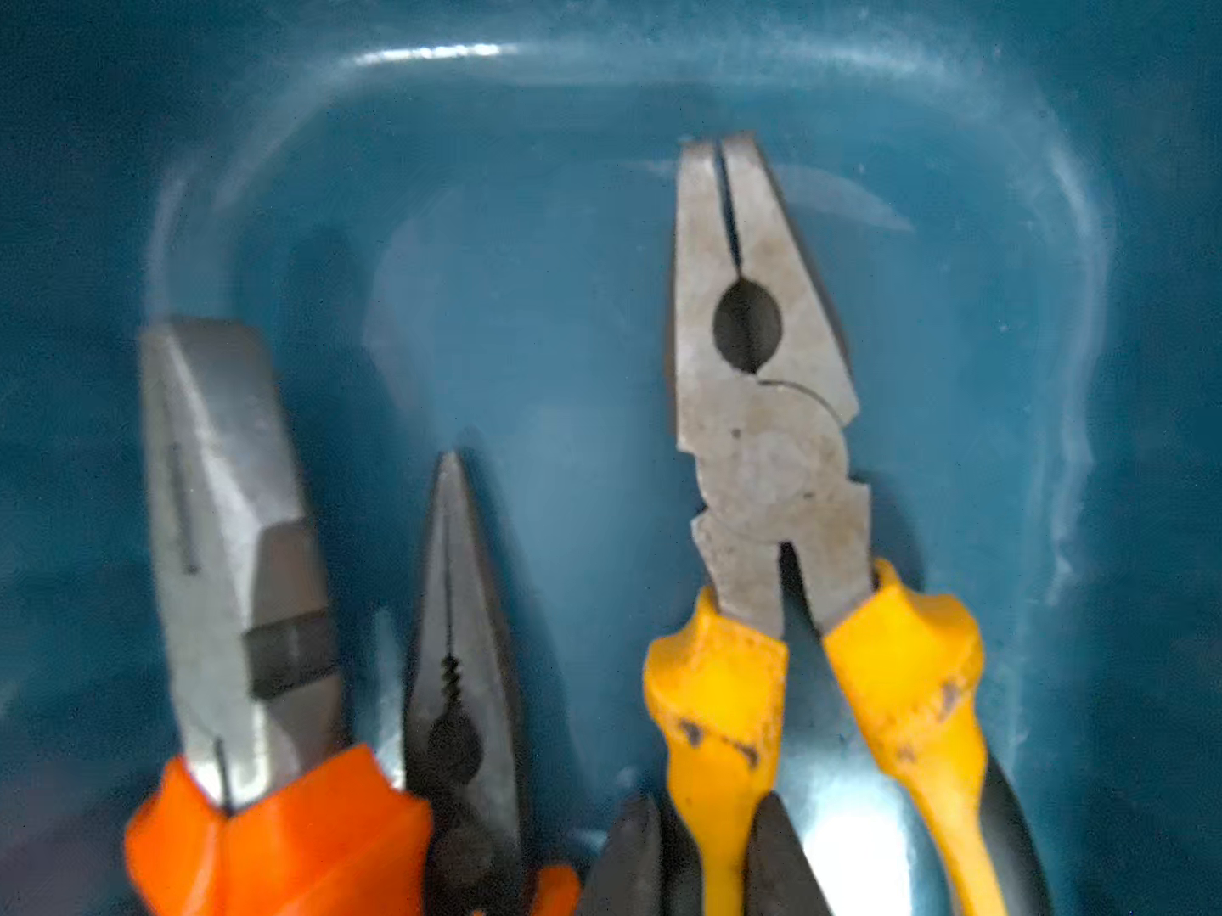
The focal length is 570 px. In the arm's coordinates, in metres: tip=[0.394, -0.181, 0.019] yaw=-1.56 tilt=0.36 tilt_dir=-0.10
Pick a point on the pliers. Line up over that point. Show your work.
Pliers: pixel (774, 459)
Going straight down, the gripper lands at: (687, 826)
Error right in the image ≈ 0.012 m
Error up in the image ≈ 0.057 m
Image right, in the arm's axes = (cos(yaw), sin(yaw)) = (cos(-1.56), sin(-1.56)) = (0.011, -1.000)
Image up, in the arm's axes = (-sin(yaw), cos(yaw)) = (1.000, 0.011)
Move = error right · image right + error up · image up = 0.012 · (0.011, -1.000) + 0.057 · (1.000, 0.011) = (0.057, -0.011) m
Target = tip + move = (0.394, -0.181) + (0.057, -0.011) = (0.451, -0.192) m
Distance to move = √(0.057² + (-0.011)²) = 0.058 m
Lined up to begin with (within 0.02 m)? 0.058 ≥ 0.02, so no
